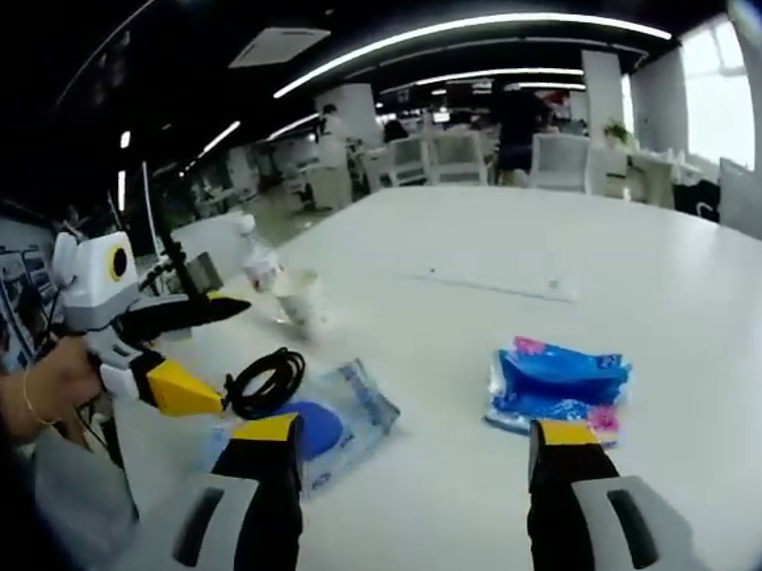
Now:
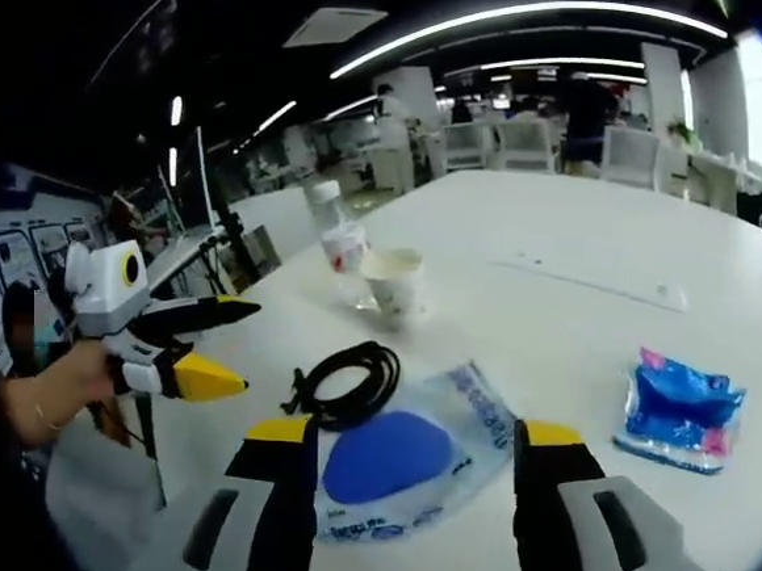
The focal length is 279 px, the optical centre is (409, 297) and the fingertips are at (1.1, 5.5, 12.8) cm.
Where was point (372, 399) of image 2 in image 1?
[281, 393]
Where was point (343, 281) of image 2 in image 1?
[261, 300]
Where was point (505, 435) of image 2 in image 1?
[377, 414]
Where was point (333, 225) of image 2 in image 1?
[249, 252]
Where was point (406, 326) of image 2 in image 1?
[312, 334]
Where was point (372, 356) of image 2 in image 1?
[283, 359]
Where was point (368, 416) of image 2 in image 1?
[278, 406]
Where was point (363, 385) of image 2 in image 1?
[270, 381]
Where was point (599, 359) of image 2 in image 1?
[478, 350]
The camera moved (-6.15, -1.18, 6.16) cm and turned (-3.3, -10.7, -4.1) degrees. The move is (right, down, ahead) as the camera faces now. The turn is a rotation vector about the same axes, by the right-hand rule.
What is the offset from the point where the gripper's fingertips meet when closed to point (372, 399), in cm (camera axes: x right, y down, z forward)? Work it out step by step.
Same point in image 1: (281, 393)
Lens distortion: too large to triangulate
Depth ≈ 23.9 cm
Right of the camera ≈ -3.4 cm
Down from the camera ≈ 9.3 cm
From the fingertips = (right, down, depth) - fingertips = (-3.4, 9.3, 23.9) - (1.1, 5.5, 12.8) = (-4.5, 3.8, 11.1) cm
Between the fingers? no
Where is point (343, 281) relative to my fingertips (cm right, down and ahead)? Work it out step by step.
Same point in image 1: (261, 300)
Lens distortion: too large to triangulate
Depth ≈ 36.2 cm
Right of the camera ≈ -8.8 cm
Down from the camera ≈ -2.1 cm
From the fingertips = (right, down, depth) - fingertips = (-8.8, -2.1, 36.2) - (1.1, 5.5, 12.8) = (-9.9, -7.6, 23.4) cm
Between the fingers? no
